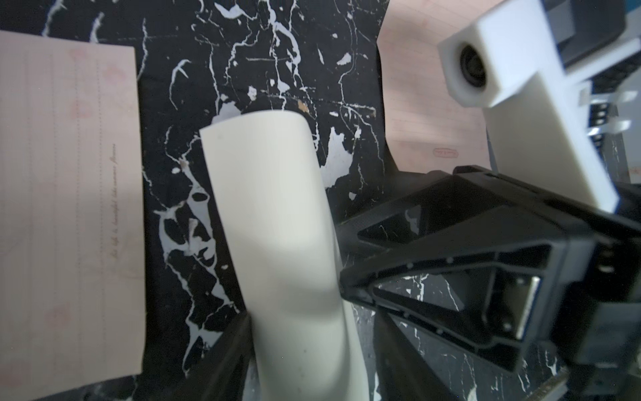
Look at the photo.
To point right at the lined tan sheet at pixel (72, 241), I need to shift 10.3 cm left and 2.9 cm up.
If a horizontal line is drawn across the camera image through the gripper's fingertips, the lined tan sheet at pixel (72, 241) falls above it.
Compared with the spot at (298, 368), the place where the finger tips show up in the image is higher.
